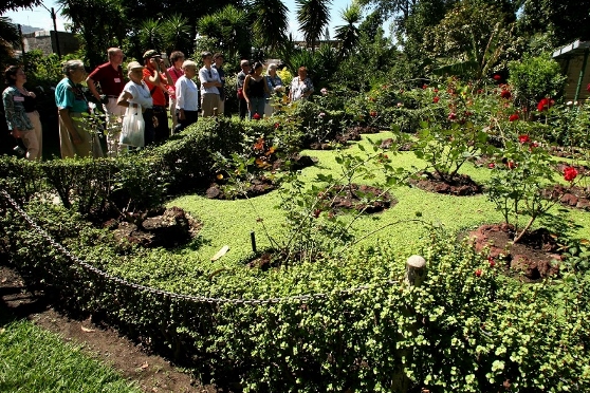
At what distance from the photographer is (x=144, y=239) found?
13.8 ft

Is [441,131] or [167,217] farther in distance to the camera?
[167,217]

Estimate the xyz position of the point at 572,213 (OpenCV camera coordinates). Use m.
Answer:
(3.40, 0.21, 4.70)

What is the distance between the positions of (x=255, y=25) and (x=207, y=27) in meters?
3.10

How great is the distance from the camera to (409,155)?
291 inches

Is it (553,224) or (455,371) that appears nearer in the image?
(455,371)

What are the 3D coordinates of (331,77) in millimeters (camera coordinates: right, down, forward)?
(1338, -4334, 14309)

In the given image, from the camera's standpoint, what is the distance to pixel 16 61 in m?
11.7

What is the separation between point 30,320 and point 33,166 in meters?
1.74

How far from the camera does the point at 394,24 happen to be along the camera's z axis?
129ft

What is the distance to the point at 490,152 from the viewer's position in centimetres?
325

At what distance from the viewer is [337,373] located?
2.05m

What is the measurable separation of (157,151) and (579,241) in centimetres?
461

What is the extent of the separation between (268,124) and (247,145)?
657 mm

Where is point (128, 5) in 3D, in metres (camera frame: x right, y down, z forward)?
(-10.84, -12.50, 26.37)

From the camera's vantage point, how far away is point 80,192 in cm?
460

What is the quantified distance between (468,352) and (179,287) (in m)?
1.68

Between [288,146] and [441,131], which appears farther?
[288,146]

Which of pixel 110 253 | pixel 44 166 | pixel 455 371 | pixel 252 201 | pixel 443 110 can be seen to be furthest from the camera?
pixel 443 110

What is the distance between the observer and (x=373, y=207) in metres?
4.85

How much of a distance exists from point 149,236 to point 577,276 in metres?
3.72

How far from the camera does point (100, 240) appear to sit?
333cm

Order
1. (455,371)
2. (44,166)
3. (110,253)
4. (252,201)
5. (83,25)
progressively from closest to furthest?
1. (455,371)
2. (110,253)
3. (44,166)
4. (252,201)
5. (83,25)
